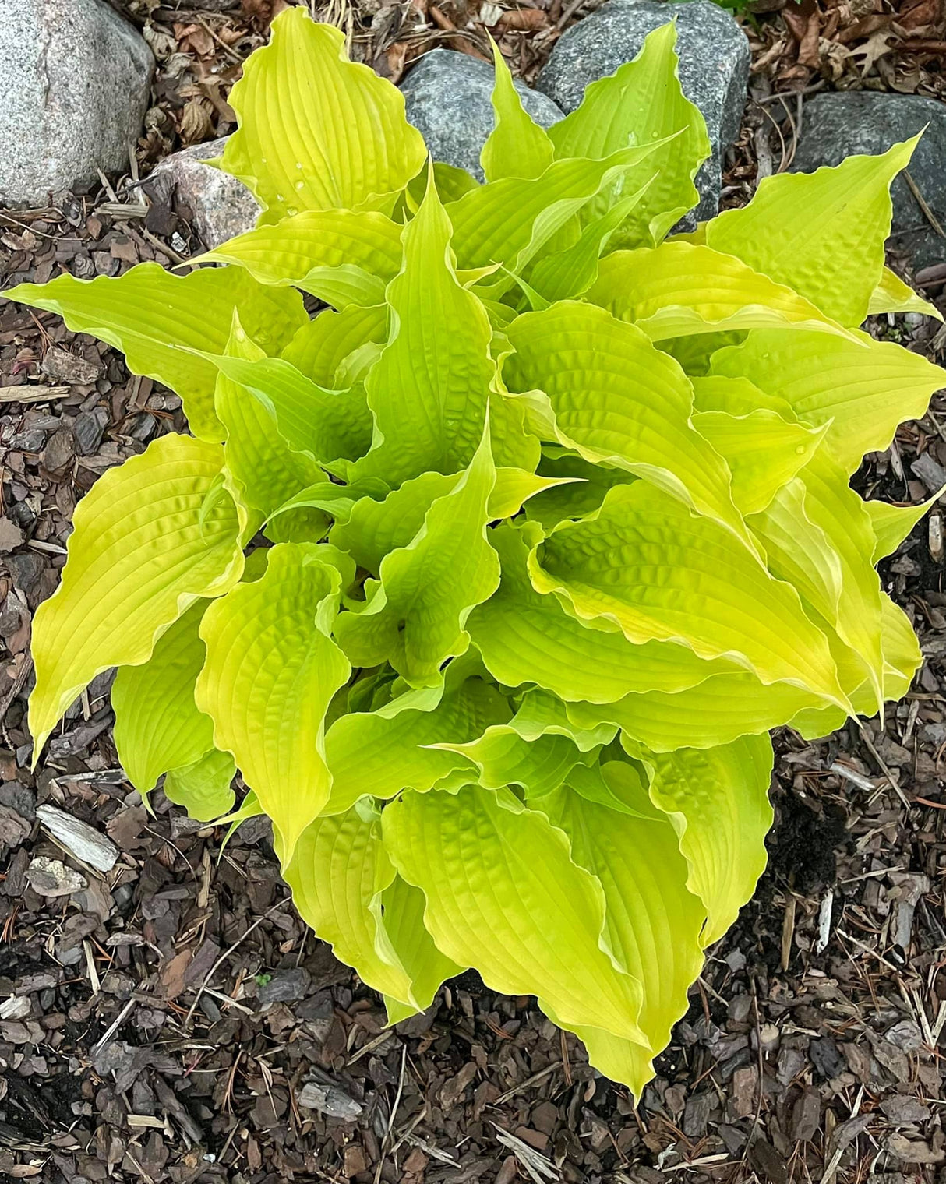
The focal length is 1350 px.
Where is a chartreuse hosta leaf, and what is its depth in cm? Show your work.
Pixel: (132, 571)
Opposite edges: (34, 758), (214, 445)
Span in the image = √((214 - 34)² + (758 - 445)²) = 361 px
True span ≈ 23.3 cm
Distance = focal length × true span / span in the image = 1350 × 23.3 / 361 = 87.1 cm
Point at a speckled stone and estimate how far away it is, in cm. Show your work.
Pixel: (460, 106)
Opposite edges: (401, 90), (549, 127)
Span in the image = √((549 - 401)² + (127 - 90)²) = 153 px
True span ≈ 13.4 cm
Distance = focal length × true span / span in the image = 1350 × 13.4 / 153 = 118.2 cm
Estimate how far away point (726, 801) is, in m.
0.907
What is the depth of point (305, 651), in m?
0.861
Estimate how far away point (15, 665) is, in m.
1.158
